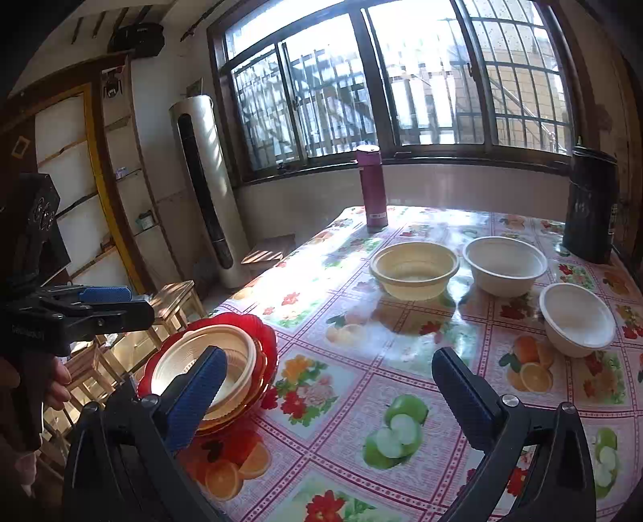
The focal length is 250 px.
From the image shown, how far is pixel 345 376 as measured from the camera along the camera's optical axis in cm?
27.1

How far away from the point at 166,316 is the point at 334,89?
67.89 inches

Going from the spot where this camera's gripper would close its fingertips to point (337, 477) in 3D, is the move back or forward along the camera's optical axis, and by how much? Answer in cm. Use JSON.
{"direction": "forward", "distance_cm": 3.4}

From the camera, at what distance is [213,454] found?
192mm

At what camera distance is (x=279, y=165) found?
179.8 cm

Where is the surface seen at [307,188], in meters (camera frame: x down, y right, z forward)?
(-0.624, -0.148, 1.683)

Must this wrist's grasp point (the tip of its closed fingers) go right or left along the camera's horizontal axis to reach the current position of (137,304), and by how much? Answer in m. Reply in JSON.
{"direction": "left", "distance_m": 0.117}

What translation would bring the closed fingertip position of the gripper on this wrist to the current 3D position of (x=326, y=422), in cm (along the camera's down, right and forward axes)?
(11.2, -0.2, 9.1)

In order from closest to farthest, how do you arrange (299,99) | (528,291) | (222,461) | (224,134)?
1. (222,461)
2. (528,291)
3. (299,99)
4. (224,134)

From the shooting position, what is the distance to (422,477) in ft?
0.479

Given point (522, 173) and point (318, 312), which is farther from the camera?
point (522, 173)

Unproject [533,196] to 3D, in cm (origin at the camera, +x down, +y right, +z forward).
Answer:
(-42.2, 108.5, 91.5)

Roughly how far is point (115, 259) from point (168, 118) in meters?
1.245

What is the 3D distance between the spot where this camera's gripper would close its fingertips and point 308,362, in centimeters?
18.9

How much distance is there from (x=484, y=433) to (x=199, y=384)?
0.347ft

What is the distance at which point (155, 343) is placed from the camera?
1.185 meters

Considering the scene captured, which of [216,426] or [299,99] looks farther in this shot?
[299,99]

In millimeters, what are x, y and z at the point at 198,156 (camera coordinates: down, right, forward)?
(-919, -992, 1550)

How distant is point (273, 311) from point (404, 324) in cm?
21.8

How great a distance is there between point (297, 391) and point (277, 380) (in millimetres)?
32

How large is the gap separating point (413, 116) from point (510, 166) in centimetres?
64.6

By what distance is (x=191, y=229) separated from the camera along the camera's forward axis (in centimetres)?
192.2

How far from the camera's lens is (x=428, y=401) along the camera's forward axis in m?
0.216

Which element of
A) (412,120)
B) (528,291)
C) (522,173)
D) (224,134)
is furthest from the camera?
(224,134)

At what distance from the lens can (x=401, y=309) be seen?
35.5 cm

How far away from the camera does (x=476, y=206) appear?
114.5 cm
